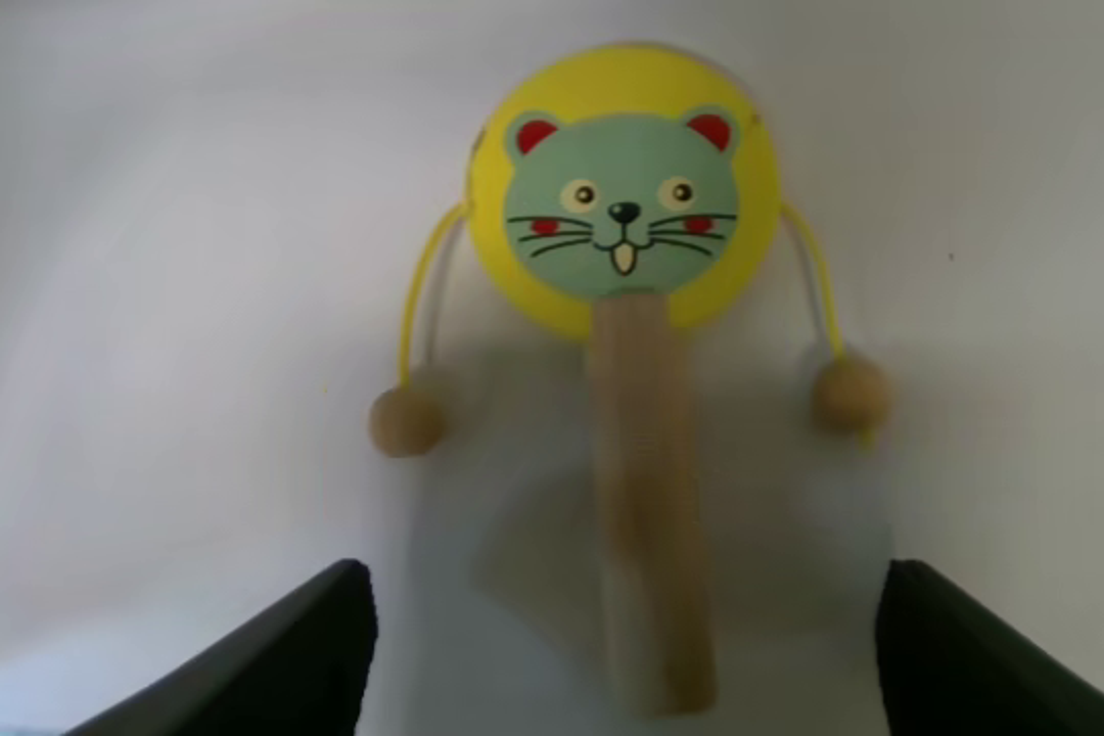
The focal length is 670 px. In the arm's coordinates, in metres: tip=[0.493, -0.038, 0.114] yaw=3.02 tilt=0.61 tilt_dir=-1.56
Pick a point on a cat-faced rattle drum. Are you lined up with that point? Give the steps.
Cat-faced rattle drum: at (630, 348)
Where the gripper would land if it went straight down: (598, 558)
Offset right in the picture ≈ 0.006 m
Offset up in the picture ≈ 0.035 m
Picture right, in the arm's axes = (cos(yaw), sin(yaw)) = (cos(3.02), sin(3.02)) = (-0.993, 0.121)
Picture up, in the arm's axes = (-sin(yaw), cos(yaw)) = (-0.121, -0.993)
Move = offset right × picture right + offset up × picture up = 0.006 × (-0.993, 0.121) + 0.035 × (-0.121, -0.993) = (-0.010, -0.034) m
New position = tip + move = (0.493, -0.038) + (-0.010, -0.034) = (0.483, -0.072) m
Distance to move = √((-0.010)² + (-0.034)²) = 0.035 m
Lined up (within 0.02 m)? 0.035 ≥ 0.02, so no
